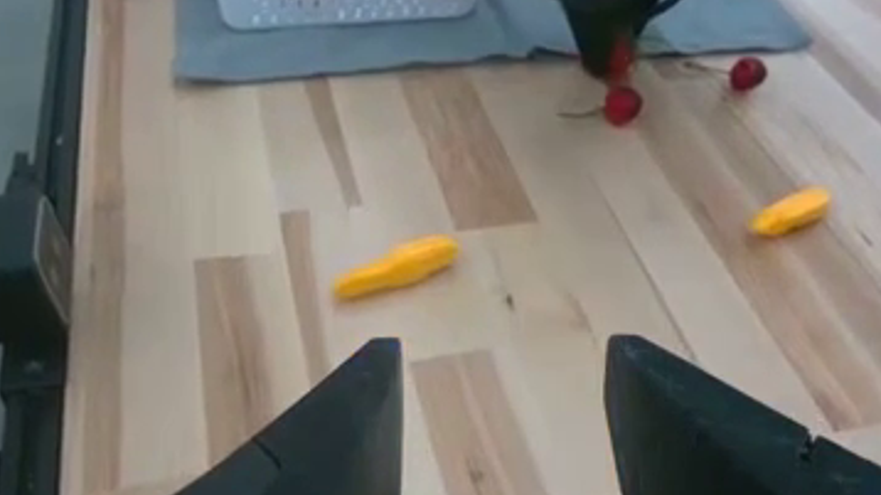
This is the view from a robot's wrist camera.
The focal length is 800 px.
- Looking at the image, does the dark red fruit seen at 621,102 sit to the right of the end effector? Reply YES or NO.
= YES
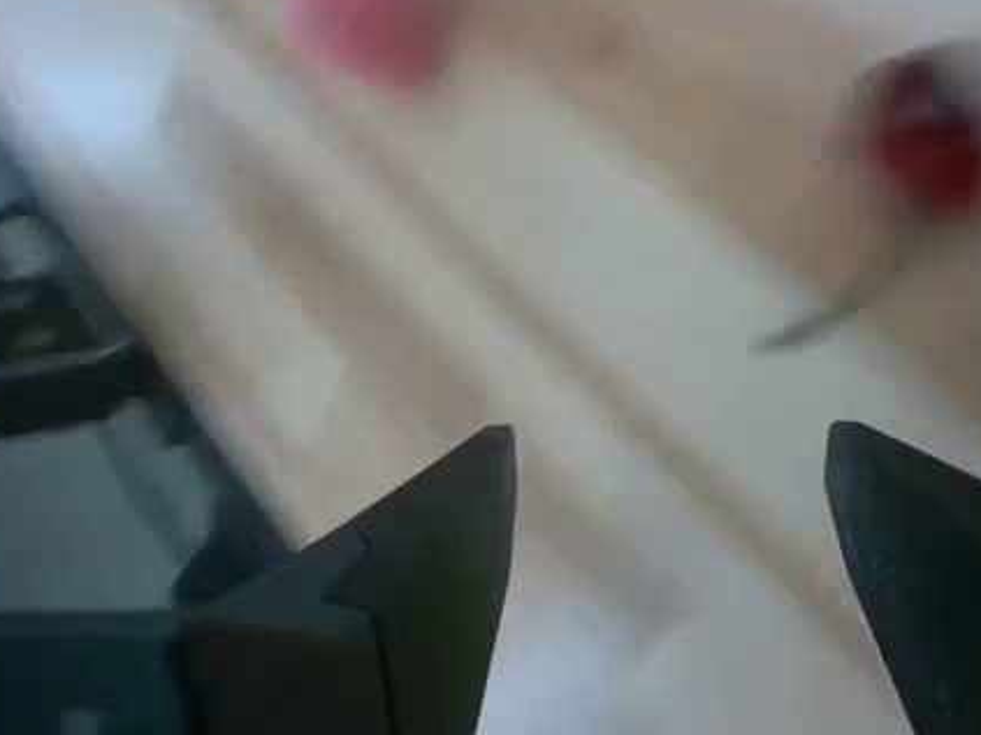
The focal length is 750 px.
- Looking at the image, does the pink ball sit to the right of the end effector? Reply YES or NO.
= NO
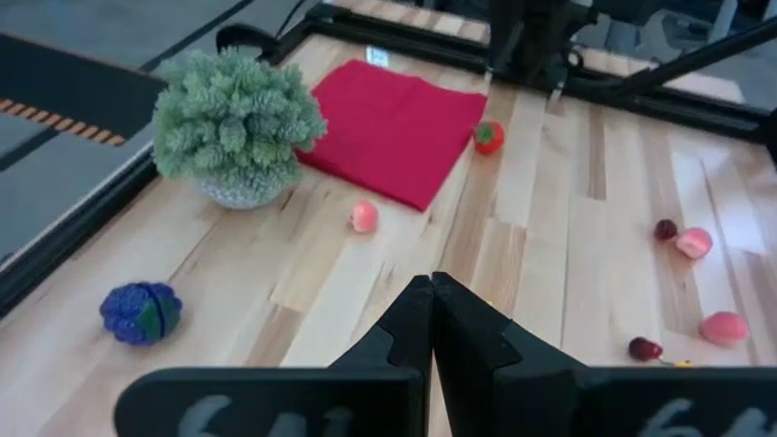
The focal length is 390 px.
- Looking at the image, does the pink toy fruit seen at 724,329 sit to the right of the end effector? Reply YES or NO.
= YES
